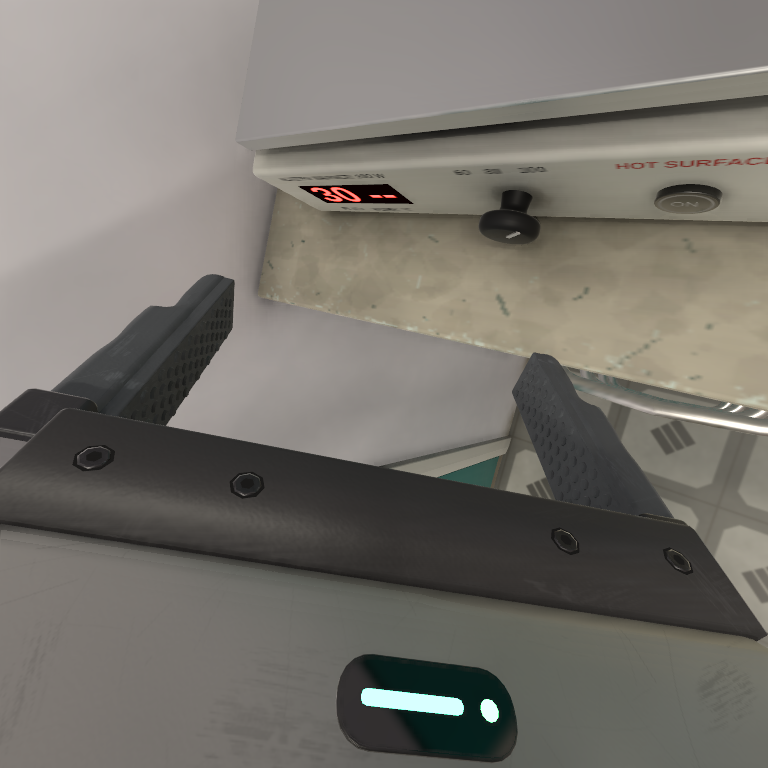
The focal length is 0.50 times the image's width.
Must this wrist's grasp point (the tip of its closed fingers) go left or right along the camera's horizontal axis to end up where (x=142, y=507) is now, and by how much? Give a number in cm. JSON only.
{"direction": "left", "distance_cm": 3.1}

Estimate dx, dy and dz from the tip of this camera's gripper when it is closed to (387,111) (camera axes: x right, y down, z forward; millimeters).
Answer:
(1, -103, 26)

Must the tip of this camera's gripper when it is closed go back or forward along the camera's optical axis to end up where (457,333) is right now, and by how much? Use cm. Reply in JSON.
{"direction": "forward", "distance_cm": 10.4}

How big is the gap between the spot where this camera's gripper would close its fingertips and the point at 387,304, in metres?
0.141

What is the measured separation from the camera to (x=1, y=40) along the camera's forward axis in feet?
0.698

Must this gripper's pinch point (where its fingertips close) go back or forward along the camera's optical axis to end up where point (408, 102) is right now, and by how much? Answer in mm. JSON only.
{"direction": "forward", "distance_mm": 20}

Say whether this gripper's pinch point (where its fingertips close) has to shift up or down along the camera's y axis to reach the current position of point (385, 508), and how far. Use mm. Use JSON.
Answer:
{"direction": "down", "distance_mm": 35}

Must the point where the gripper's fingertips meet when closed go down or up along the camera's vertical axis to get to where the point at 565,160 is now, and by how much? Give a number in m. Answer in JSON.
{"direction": "up", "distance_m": 0.070}

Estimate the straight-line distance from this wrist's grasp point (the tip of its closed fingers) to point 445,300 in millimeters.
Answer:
122

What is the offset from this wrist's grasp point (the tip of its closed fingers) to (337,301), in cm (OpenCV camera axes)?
(-3.6, -4.8, 16.3)

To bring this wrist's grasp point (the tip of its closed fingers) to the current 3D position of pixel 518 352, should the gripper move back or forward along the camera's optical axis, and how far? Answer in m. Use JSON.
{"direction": "forward", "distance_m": 0.082}

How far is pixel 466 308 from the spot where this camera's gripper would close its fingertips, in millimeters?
117

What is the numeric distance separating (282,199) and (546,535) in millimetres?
363

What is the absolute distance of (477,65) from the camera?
15.4 cm

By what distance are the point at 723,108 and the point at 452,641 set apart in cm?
17.3

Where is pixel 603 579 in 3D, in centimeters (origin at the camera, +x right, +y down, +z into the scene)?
(3.3, 2.9, 6.1)

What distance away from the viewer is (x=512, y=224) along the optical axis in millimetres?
188

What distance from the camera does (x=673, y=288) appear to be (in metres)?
0.192

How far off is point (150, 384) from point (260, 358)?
315 millimetres

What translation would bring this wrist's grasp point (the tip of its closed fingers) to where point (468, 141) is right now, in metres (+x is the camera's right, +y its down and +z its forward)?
(0.037, -0.089, 0.025)
